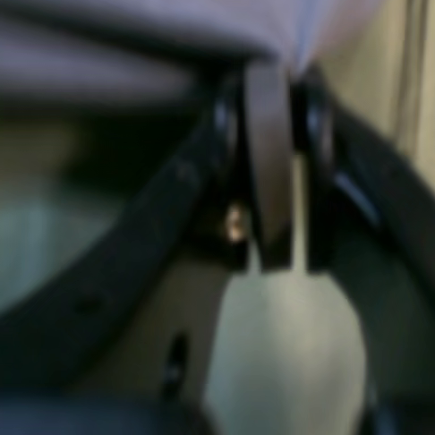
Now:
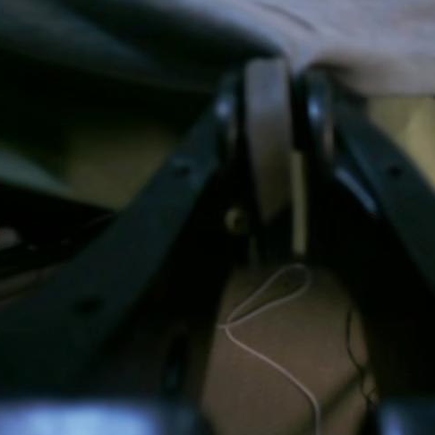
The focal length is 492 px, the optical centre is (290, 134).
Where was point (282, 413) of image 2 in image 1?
out of view
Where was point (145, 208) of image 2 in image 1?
on the gripper
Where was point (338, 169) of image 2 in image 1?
on the gripper
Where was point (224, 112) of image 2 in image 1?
on the gripper
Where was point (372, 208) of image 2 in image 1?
on the gripper
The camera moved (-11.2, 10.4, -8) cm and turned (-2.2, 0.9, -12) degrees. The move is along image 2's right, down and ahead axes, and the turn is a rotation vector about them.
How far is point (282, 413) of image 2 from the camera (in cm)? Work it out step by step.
Match in image 1: out of view, so can't triangulate
Depth ≈ 88.0 cm
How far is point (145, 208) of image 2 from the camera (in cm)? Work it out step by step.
Match in image 1: it moves with the camera, so can't triangulate
Depth ≈ 7.5 cm
